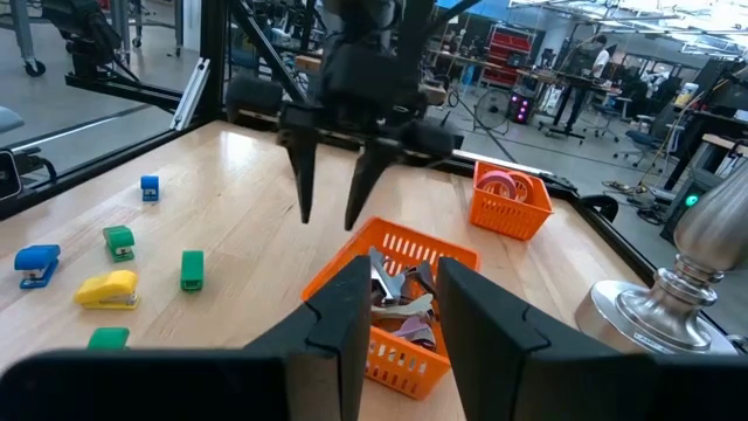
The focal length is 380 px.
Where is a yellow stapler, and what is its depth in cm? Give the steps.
Location: (108, 290)
Opposite edges: (78, 290), (134, 290)
Apparent size = 134 − 78 = 56 px
True size ≈ 3.8 cm
Depth = focal length × true size / apparent size = 380 × 3.8 / 56 = 25.8 cm
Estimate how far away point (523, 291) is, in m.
0.420
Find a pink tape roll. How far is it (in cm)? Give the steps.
Location: (494, 181)
Opposite edges: (480, 176), (516, 188)
Apparent size = √((516 − 480)² + (188 − 176)²) = 38 px
True size ≈ 5.8 cm
Depth = focal length × true size / apparent size = 380 × 5.8 / 38 = 58.0 cm
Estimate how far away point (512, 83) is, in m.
3.900
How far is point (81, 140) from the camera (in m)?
2.083
